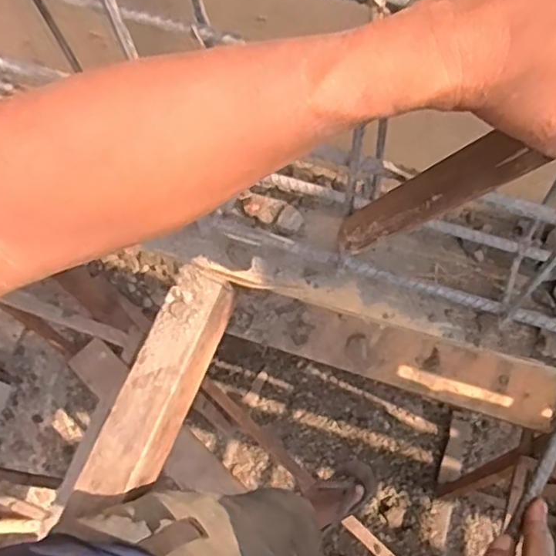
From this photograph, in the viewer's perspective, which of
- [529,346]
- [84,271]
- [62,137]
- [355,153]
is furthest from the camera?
[84,271]

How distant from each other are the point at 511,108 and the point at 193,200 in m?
0.156

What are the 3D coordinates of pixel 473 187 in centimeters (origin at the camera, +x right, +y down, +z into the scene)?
(12.0, -5.5, 37.4)

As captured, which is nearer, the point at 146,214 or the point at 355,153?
the point at 146,214

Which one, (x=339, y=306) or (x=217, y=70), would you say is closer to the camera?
(x=217, y=70)

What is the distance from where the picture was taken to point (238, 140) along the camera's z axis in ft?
0.956

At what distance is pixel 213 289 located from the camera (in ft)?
2.241

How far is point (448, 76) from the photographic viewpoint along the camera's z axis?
286 mm

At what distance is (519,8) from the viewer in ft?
0.899

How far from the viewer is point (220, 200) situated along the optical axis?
31.5cm

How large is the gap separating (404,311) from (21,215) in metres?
0.433

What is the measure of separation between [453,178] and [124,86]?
0.200 meters

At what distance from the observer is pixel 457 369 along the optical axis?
1649mm

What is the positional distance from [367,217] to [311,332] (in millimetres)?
1341

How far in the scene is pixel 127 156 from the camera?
0.938 ft

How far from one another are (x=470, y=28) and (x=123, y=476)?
514 millimetres

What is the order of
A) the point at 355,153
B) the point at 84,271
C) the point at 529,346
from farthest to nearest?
the point at 84,271 → the point at 529,346 → the point at 355,153

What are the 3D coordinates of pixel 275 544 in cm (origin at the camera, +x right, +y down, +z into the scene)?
(-0.3, 27.9, 61.4)

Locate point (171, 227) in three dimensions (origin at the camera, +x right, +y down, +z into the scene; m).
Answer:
(-0.051, -0.024, 0.319)

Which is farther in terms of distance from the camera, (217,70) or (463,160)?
(463,160)

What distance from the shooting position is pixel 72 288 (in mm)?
1941

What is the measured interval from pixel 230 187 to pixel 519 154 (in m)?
0.160

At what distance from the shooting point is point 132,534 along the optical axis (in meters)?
0.499
